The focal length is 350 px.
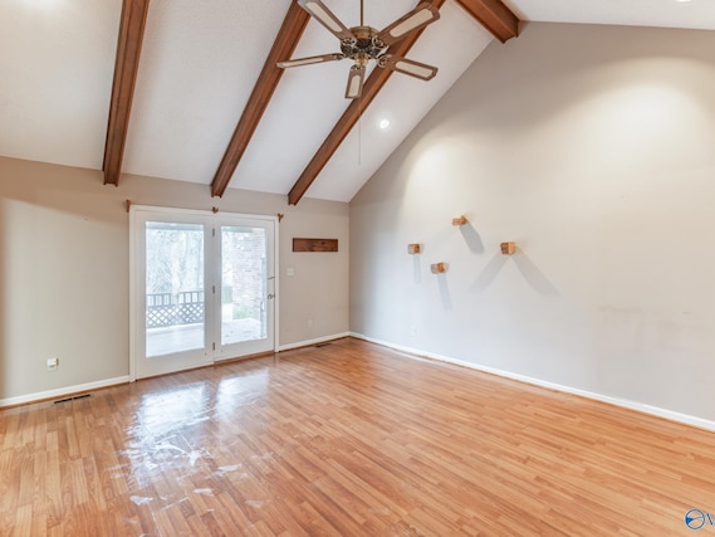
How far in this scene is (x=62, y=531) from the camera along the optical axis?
1.96m

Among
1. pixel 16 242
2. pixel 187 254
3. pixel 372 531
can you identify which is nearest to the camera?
pixel 372 531

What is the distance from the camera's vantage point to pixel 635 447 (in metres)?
2.77

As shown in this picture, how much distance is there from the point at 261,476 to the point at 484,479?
1.55 m

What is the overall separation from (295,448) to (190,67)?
12.0 feet

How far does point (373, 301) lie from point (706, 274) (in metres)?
4.20

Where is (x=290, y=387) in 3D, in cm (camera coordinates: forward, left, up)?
(410, 78, -140)

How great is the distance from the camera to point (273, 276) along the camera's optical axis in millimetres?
5556

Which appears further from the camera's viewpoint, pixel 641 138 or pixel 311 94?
pixel 311 94

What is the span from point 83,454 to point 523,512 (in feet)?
10.5

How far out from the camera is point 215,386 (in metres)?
4.17

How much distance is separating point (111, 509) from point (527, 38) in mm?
5782

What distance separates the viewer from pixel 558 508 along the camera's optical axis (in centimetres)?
210

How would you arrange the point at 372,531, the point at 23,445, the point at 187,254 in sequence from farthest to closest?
the point at 187,254 > the point at 23,445 > the point at 372,531

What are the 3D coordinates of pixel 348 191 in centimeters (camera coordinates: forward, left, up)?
(628, 15, 138)

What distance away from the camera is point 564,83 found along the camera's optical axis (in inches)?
149

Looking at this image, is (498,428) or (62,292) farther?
(62,292)

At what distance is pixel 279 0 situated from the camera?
315cm

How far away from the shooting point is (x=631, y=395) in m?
3.42

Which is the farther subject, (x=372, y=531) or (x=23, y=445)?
(x=23, y=445)

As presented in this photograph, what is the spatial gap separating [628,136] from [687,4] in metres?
1.04

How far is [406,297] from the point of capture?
5.54 m

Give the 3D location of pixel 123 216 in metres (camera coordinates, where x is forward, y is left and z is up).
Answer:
(4.22, 2.81, 0.62)
